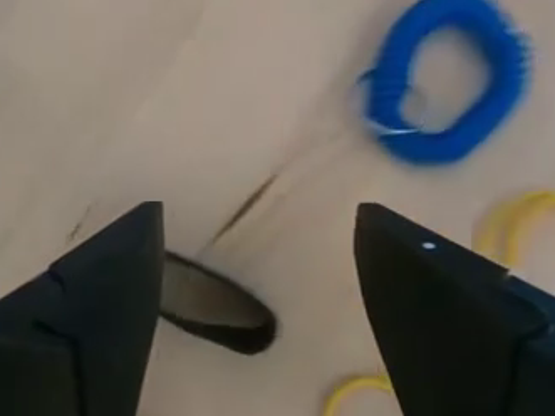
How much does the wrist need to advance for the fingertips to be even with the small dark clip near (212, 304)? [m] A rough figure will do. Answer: Approximately 0.04 m.
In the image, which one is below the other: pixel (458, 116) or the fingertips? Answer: The fingertips.
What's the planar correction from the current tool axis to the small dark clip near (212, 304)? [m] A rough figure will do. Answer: 0.01 m left and 0.05 m down.
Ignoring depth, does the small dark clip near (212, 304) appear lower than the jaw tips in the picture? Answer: Yes.
